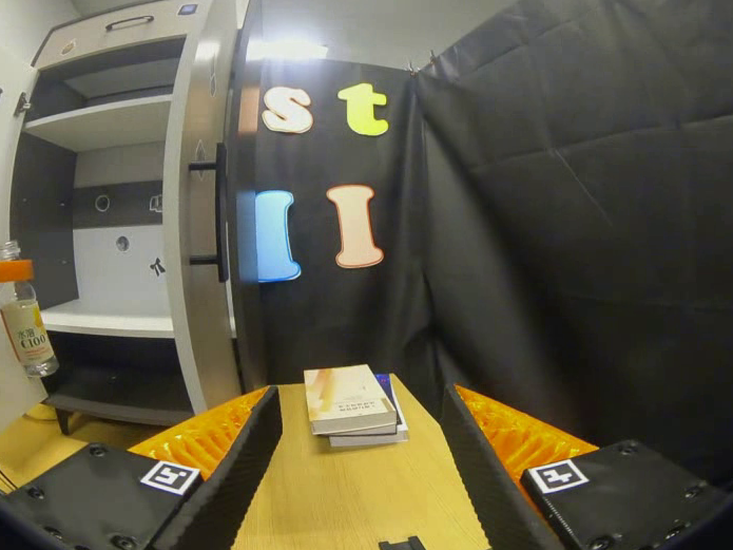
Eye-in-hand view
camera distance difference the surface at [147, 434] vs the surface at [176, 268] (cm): 32.6
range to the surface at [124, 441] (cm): 52.6
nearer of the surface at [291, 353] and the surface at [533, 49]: surface at [533, 49]
